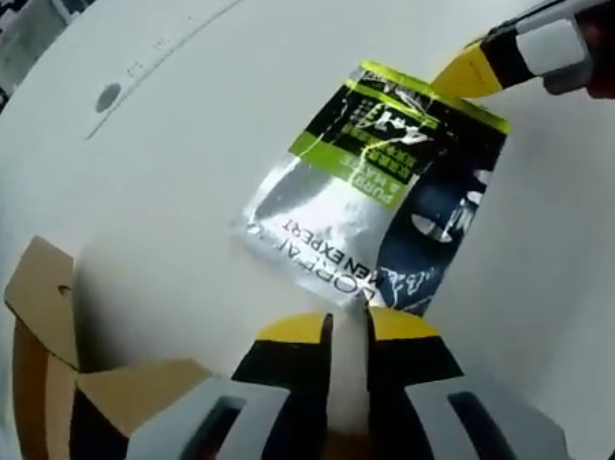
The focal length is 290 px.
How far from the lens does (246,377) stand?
7.6 cm

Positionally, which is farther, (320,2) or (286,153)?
(320,2)

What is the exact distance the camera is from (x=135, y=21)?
11.58 inches

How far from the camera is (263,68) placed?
0.205 m

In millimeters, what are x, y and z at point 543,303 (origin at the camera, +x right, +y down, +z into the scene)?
(135, 51, 125)

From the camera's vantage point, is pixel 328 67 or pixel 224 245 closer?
pixel 224 245

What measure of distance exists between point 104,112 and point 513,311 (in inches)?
15.26

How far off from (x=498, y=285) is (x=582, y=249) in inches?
2.92

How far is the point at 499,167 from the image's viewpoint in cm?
15.1

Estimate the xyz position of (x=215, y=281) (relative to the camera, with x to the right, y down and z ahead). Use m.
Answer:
(-0.055, 0.032, 0.166)

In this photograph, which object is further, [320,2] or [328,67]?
[320,2]

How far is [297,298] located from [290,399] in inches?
3.45

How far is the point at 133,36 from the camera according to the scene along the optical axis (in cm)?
27.7

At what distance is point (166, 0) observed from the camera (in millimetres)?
295

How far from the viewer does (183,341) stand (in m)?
0.159

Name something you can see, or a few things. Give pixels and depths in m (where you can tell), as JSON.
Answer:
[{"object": "brown cardboard shoe box", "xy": [45, 333]}, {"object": "white table", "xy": [204, 75], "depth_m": 0.216}]

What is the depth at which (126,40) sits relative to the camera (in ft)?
0.916

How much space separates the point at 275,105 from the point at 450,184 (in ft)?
0.427
